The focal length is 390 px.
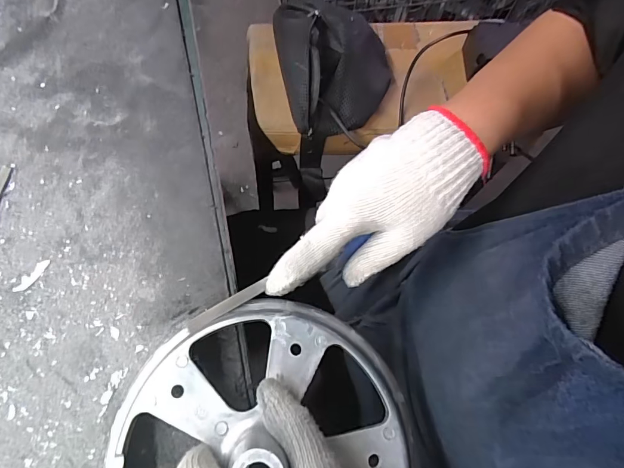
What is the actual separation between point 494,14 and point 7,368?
1.290 m

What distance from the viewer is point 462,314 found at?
0.308m

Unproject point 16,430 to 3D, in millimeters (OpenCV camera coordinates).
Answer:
(-215, 141, 281)

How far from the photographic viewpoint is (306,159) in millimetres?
548

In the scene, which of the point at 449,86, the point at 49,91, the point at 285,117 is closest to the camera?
the point at 49,91

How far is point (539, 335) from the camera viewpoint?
25.6cm

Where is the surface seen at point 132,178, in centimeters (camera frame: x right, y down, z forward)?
(-17.1, -5.4, 35.7)

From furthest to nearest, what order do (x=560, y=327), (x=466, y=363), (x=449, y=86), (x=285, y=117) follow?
(x=449, y=86)
(x=285, y=117)
(x=466, y=363)
(x=560, y=327)

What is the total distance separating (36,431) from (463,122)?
38.5cm

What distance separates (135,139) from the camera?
1.221ft

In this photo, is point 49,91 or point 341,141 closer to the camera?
point 49,91

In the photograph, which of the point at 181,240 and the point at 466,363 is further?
the point at 181,240

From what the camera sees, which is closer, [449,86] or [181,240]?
[181,240]

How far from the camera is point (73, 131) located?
0.370 metres

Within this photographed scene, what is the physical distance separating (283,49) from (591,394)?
479mm

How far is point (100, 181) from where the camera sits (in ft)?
1.158

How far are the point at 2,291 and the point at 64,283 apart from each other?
1.97 inches

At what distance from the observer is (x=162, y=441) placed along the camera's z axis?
0.285 m

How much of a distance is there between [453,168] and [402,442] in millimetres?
190

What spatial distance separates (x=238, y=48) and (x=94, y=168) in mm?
1220

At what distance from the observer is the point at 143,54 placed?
405 millimetres

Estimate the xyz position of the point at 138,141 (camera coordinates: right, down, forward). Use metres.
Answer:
(-0.173, -0.093, 0.372)

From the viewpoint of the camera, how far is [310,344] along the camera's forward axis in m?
0.288
